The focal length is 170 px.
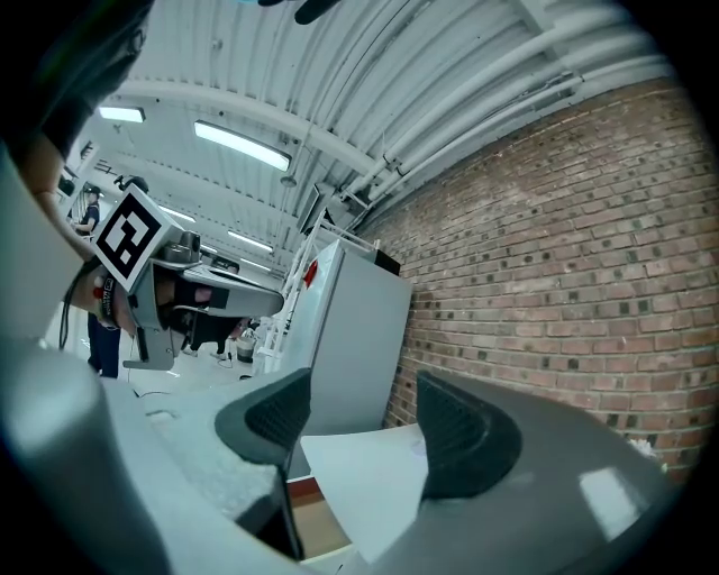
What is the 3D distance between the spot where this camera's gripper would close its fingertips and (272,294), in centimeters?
12.1

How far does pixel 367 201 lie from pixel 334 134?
0.836 m

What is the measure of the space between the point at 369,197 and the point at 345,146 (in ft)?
1.978

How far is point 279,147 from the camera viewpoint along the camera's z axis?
1.647 metres

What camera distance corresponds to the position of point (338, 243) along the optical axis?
2.582 ft

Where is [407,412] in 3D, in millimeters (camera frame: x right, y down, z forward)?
(286, 678, 807)

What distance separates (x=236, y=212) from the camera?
3.339m

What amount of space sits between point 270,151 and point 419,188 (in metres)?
1.528

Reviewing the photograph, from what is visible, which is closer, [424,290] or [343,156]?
[424,290]

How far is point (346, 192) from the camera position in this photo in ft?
5.972

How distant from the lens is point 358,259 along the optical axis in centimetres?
84.3

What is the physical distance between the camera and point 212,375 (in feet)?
5.957

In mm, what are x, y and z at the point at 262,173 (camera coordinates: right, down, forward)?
(-1447, -1818, 2163)

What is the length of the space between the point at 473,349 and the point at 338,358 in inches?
24.19

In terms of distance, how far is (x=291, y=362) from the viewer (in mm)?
791

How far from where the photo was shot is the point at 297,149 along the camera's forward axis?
1.658 metres

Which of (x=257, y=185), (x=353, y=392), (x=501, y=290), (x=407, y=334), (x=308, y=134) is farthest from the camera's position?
(x=257, y=185)

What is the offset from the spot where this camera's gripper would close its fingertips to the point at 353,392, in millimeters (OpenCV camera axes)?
(-4, 452, 664)

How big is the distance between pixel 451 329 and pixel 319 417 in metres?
0.763

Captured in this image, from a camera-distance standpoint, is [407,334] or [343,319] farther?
[407,334]

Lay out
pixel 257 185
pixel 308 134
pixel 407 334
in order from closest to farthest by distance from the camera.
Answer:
1. pixel 407 334
2. pixel 308 134
3. pixel 257 185

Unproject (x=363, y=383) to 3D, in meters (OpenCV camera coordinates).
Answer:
(0.040, 0.474, 0.804)

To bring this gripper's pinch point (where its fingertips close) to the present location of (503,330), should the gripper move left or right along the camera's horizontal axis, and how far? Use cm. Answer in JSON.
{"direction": "right", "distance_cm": 62.3}

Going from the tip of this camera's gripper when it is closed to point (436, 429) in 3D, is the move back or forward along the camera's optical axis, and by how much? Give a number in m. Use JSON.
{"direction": "back", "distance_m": 0.038}

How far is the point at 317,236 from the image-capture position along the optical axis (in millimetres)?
1483

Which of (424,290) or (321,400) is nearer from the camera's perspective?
(321,400)

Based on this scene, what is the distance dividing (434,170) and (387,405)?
1884mm
